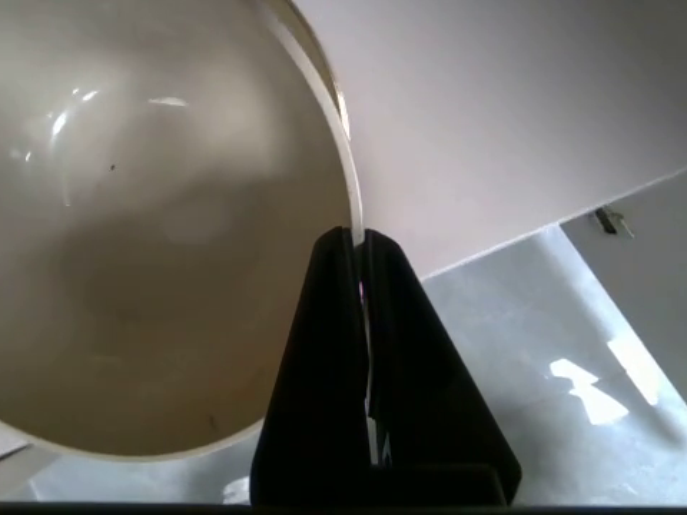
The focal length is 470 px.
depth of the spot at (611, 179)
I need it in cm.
21.4
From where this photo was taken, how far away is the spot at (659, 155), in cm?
20.9
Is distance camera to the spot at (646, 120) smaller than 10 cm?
No
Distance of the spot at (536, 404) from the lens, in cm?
63.4
